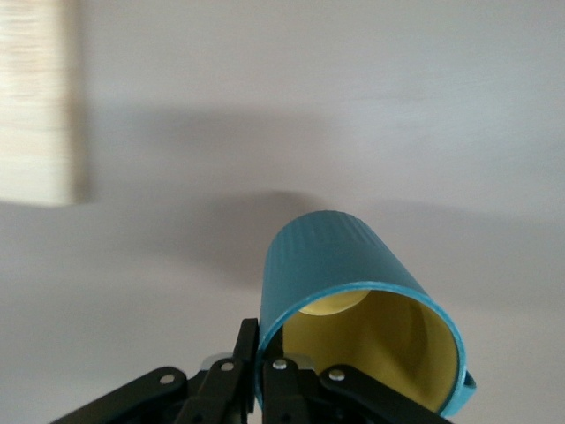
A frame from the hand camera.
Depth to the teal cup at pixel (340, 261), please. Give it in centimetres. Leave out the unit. 14.6
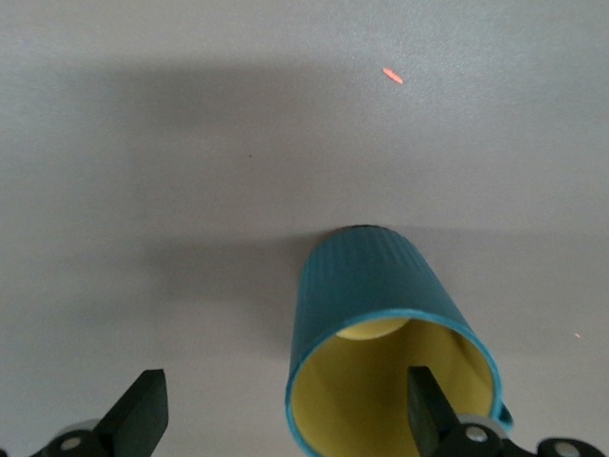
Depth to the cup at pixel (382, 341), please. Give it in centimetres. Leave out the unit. 24.5
